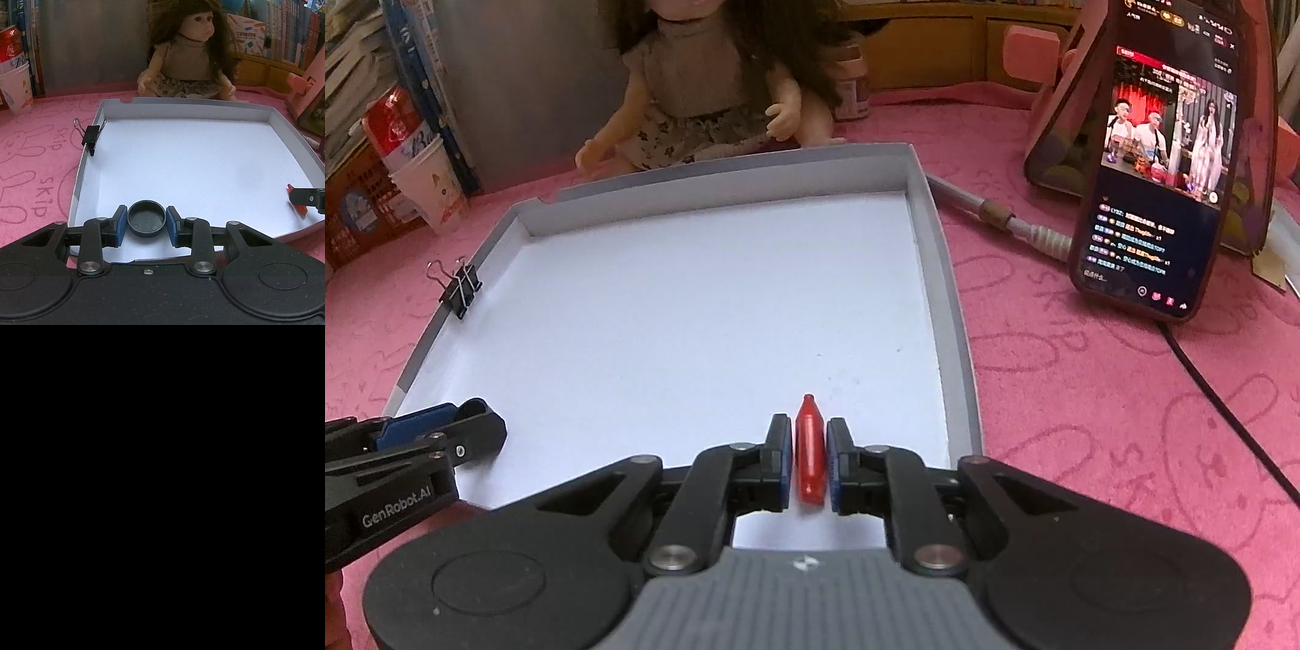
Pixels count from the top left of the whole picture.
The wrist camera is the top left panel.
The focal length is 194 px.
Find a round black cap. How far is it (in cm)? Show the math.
Pixel: (147, 219)
Edge pixels: (147, 200), (147, 238)
Size in the image = 238 − 200 = 38 px
True size ≈ 3.3 cm
Depth = focal length × true size ÷ size in the image = 194 × 3.3 ÷ 38 = 16.8 cm
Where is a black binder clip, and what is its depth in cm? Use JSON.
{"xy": [92, 136], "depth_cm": 20.7}
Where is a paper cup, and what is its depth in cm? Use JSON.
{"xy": [13, 73], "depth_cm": 26.3}
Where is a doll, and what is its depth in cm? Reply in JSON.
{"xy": [190, 49], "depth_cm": 29.8}
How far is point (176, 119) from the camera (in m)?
0.297
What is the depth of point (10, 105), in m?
0.310
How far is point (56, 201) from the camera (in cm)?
18.5
